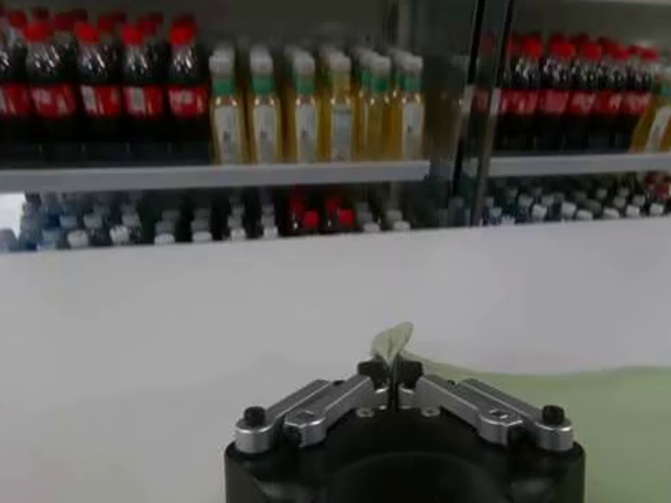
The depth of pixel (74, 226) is 0.99 metres.
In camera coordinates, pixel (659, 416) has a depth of 0.26 metres.
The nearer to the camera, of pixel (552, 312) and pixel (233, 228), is pixel (552, 312).
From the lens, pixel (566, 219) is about 1.09 metres away.
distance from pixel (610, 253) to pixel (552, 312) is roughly 0.15 metres
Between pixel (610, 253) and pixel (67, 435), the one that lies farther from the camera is pixel (610, 253).
